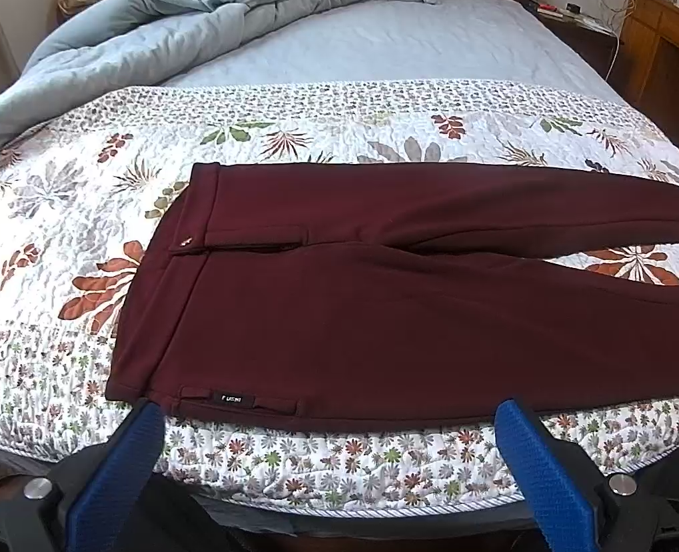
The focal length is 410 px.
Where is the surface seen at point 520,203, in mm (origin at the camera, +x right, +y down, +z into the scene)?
(240, -97, 493)

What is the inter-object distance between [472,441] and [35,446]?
438mm

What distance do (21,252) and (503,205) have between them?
2.163 feet

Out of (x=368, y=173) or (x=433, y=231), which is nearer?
(x=433, y=231)

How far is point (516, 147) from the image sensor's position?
1.975ft

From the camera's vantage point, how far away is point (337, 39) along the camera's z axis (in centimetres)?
101.5

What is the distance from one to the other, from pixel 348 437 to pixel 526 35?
4.613 ft

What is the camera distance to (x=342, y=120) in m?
0.695

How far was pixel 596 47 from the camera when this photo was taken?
1.545 meters

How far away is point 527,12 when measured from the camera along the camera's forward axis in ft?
4.644

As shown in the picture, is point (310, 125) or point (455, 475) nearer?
point (455, 475)

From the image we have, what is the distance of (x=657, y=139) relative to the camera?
0.662 m

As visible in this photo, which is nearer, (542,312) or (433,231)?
(542,312)

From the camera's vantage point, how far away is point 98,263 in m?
0.450

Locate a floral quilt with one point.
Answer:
(18, 256)

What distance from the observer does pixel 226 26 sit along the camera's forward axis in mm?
934

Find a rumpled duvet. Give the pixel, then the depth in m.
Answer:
(198,9), 0.976 m

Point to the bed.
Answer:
[372, 469]

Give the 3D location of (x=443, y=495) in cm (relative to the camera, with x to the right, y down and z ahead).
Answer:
(9.0, 18.6, 30.2)

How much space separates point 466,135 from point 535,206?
8.11 inches
